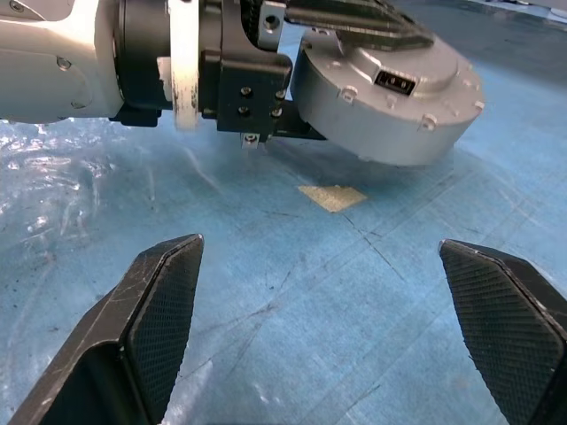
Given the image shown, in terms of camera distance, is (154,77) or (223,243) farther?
(223,243)

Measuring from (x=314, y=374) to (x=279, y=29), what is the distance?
4.92 inches

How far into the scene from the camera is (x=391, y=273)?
14.9 centimetres

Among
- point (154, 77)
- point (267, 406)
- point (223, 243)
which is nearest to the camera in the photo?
point (267, 406)

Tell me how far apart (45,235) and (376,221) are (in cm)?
15.2

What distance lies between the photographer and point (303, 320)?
0.432ft

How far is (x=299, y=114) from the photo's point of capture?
178 mm

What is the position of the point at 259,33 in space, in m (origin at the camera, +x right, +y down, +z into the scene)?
(-0.007, -0.068, 0.132)

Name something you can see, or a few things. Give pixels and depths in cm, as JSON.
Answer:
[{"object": "motor housing", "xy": [390, 98], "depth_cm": 14.7}]

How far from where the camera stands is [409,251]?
0.16 meters

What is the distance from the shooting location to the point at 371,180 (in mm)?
195

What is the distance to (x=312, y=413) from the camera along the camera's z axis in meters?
0.11

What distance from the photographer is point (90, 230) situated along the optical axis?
158mm

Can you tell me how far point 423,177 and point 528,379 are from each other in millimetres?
147

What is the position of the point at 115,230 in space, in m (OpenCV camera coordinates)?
(-0.075, 0.009, 0.160)

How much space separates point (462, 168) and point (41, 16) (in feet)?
0.69

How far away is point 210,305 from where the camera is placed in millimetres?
135

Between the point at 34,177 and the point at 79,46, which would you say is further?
the point at 34,177
